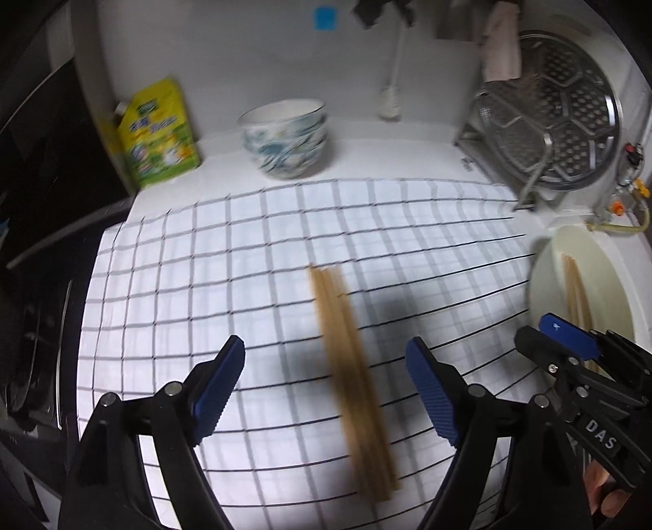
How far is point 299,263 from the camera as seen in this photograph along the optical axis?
0.270m

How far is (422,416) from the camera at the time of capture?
7.56 inches

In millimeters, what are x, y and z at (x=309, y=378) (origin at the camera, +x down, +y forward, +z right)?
(93, 208, -14)

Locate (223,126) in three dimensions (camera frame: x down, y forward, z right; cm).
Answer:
(-25.1, 34.7, -17.3)

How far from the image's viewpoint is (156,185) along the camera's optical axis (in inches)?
13.54

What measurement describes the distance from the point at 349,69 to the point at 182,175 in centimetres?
33.3

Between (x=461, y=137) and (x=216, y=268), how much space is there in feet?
1.792

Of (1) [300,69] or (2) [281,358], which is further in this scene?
(1) [300,69]

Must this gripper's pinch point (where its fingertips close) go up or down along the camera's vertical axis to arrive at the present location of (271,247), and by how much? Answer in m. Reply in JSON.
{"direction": "up", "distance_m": 0.065}

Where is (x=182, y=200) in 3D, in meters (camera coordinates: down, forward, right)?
(-0.111, 0.325, -0.218)

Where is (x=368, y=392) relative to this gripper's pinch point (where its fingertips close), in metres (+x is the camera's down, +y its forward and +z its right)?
(0.071, 0.072, 0.039)

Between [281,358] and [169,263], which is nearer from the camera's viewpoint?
[281,358]

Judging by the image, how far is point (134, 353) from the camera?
20.2 centimetres

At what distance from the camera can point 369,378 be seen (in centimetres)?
21.1

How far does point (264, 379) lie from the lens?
205 millimetres

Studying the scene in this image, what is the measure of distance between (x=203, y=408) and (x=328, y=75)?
44.4cm

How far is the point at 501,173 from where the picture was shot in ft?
1.192

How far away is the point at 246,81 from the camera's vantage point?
0.292 m

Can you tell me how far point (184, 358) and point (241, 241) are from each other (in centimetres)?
14.7

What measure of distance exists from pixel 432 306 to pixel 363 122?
1.143ft

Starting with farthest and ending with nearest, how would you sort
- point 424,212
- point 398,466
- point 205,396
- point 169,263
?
point 424,212 > point 169,263 > point 398,466 > point 205,396

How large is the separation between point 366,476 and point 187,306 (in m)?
0.242

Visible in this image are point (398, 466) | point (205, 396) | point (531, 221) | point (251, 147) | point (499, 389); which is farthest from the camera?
point (531, 221)

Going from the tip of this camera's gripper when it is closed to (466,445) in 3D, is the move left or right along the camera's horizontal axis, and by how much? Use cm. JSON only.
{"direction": "right", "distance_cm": 3.9}

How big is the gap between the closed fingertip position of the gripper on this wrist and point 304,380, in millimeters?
99

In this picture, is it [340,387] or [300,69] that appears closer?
[340,387]

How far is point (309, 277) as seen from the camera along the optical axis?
0.262m
